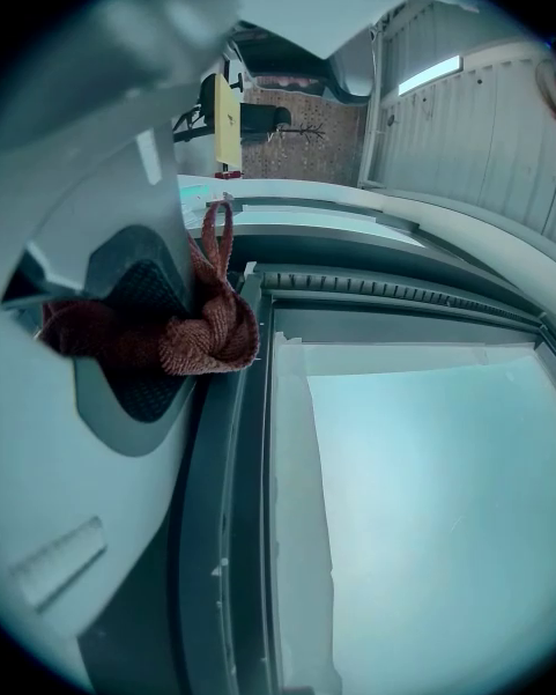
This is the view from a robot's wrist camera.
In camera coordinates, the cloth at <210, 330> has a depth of 8.6 centimetres.
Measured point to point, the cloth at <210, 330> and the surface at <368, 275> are 17.4 centimetres apart.
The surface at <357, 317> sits 18.7 centimetres from the camera.
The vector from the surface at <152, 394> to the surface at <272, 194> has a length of 284.0 centimetres.
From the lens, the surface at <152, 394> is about 7.1 centimetres away.
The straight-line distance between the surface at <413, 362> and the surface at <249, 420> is 22.6 centimetres.
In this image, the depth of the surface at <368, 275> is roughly 17.2 centimetres.
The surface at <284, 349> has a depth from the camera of 21.1 centimetres.
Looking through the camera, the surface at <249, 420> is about 9.0 centimetres away.
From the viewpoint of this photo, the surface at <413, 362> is 19.8 centimetres away.
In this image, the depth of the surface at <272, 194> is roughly 195.7 centimetres.
